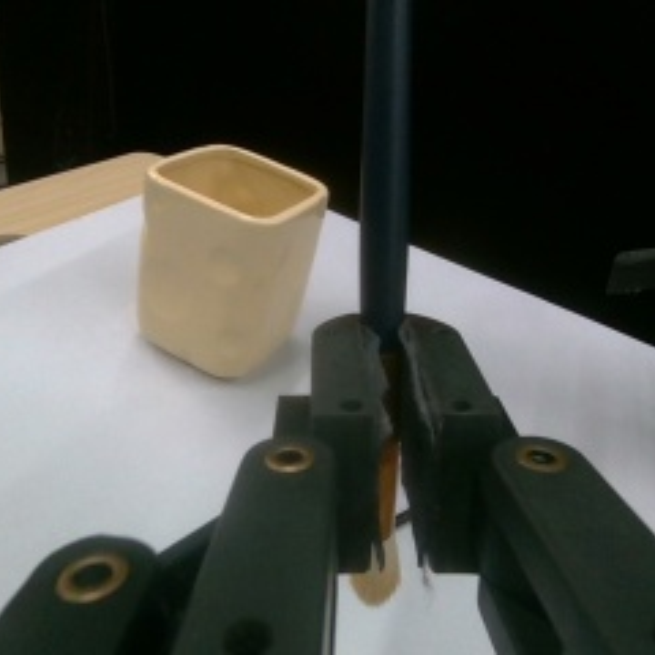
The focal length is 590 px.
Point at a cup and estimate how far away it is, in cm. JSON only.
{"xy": [206, 238], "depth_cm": 29.9}
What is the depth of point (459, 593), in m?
0.277
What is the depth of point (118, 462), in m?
0.291
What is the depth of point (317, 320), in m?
0.432
